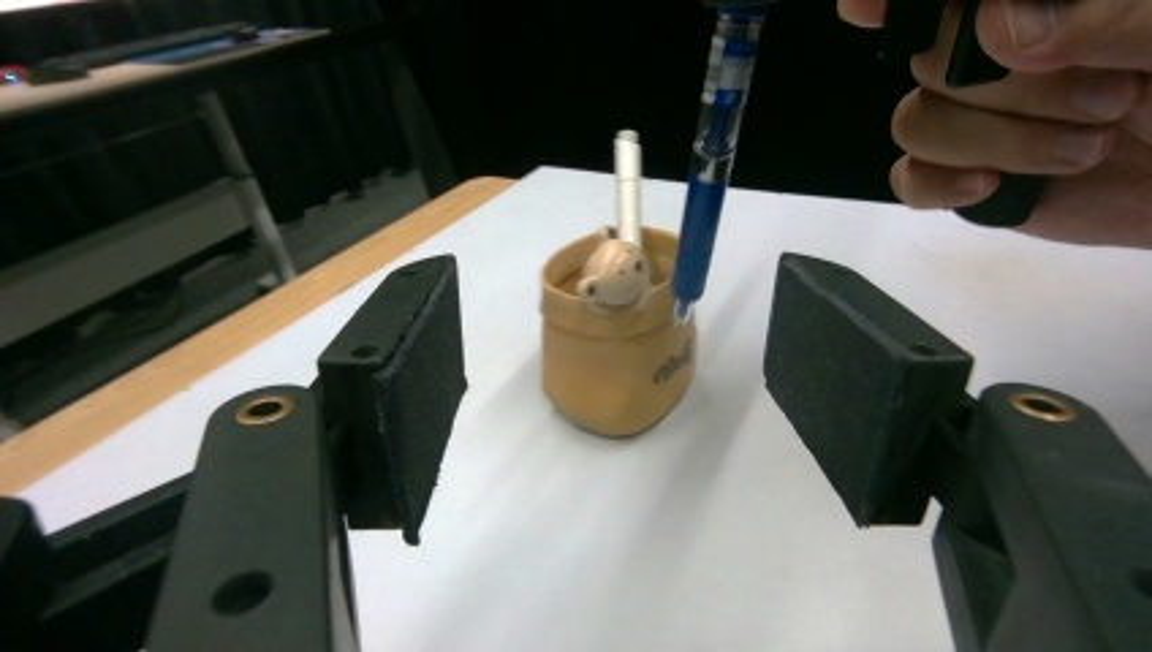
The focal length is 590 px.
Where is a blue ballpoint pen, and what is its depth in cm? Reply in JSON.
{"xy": [743, 58], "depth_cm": 15.2}
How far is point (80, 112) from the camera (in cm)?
92.3
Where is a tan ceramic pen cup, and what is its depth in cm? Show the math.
Pixel: (618, 351)
Edges: (545, 335), (694, 330)
Size in pixels = √((694 - 545)² + (335 - 330)²) = 149 px
Actual size ≈ 7.2 cm
Distance from the camera = focal length × actual size / size in pixels = 590 × 7.2 / 149 = 28.5 cm
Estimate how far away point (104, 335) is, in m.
1.783
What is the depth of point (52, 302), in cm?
140.1
